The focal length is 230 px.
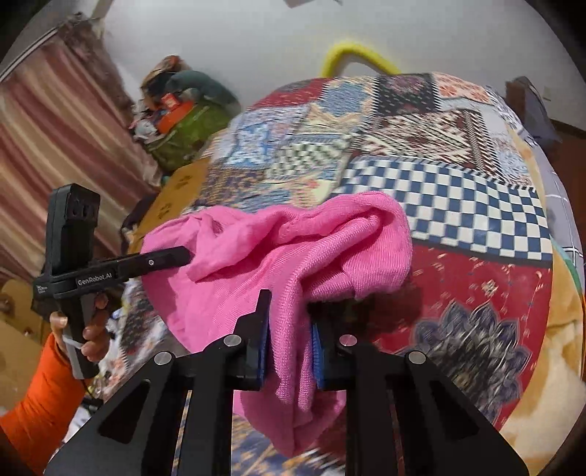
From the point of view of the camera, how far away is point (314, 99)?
0.507 metres

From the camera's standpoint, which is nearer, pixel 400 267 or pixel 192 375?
pixel 192 375

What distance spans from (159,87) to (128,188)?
0.796 meters

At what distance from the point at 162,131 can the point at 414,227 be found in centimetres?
163.9

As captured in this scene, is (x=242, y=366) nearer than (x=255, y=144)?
Yes

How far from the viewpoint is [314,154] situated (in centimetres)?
41.2

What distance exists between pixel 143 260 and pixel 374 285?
0.186 meters

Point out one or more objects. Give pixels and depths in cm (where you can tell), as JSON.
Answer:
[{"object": "colourful patchwork bedspread", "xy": [458, 205], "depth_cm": 17.0}, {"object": "orange sleeve", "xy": [37, 403]}]

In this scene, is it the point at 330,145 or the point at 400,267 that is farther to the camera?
the point at 330,145

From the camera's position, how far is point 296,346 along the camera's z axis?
0.078m

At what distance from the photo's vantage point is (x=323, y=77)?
1.056 m

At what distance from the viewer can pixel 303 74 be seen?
109.6 cm

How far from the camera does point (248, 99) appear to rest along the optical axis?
1382 mm

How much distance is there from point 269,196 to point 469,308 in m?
0.304

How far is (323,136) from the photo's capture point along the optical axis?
42.7 centimetres

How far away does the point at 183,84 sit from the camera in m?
1.125

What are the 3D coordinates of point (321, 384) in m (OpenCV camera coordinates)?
(0.011, 0.046, 0.063)

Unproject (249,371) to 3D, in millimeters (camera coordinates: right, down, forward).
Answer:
(-11, 41, 63)
